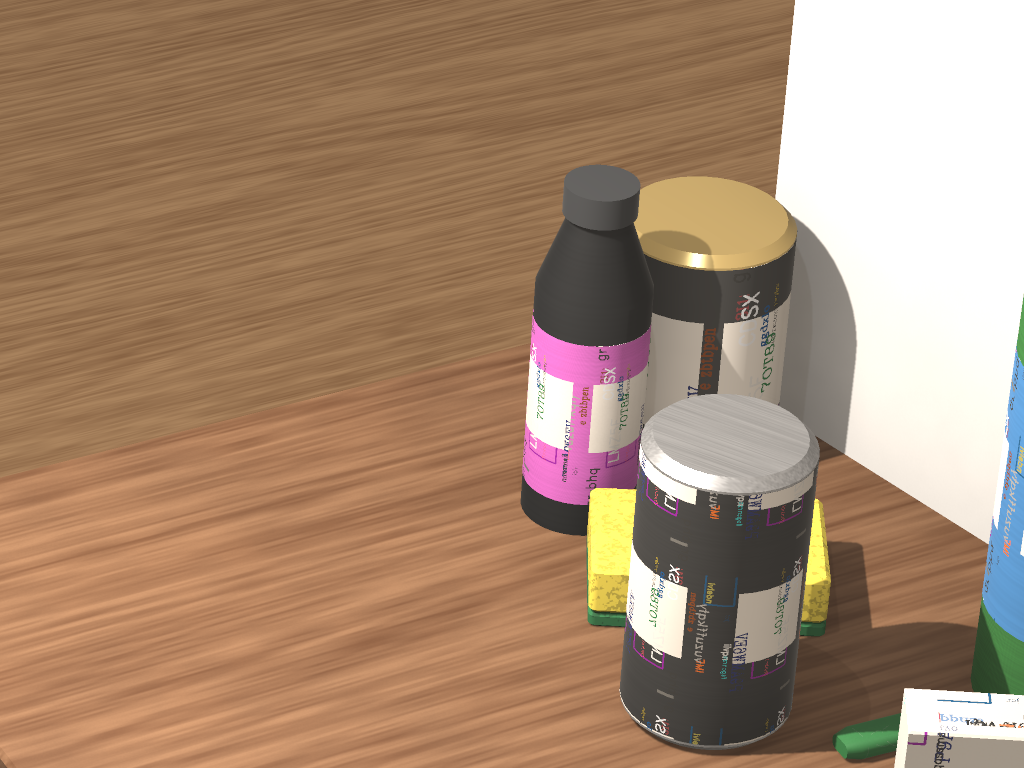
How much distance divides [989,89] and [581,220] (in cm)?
16.7

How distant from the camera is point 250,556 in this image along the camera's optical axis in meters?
1.644

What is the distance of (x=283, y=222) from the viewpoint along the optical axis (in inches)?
129.37

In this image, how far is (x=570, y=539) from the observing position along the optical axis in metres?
1.667

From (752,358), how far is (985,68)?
0.534 ft

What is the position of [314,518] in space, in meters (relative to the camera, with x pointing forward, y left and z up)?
(1.670, 0.080, -0.055)

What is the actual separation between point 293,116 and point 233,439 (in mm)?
1743

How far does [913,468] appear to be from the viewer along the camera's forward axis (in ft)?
5.587

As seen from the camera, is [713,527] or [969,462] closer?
[713,527]

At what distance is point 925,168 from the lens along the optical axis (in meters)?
1.641

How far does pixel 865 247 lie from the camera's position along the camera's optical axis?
1684 mm

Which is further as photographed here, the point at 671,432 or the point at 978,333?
the point at 978,333

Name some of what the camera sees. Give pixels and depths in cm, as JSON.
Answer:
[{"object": "bottle", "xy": [587, 352], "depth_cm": 162.5}]

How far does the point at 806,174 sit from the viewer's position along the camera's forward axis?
1698 mm

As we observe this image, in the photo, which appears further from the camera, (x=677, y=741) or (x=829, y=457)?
(x=829, y=457)

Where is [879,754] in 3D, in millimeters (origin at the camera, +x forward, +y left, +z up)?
(1550, -139, -140)

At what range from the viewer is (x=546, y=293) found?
63.92 inches

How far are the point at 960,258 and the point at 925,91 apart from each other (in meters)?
0.069
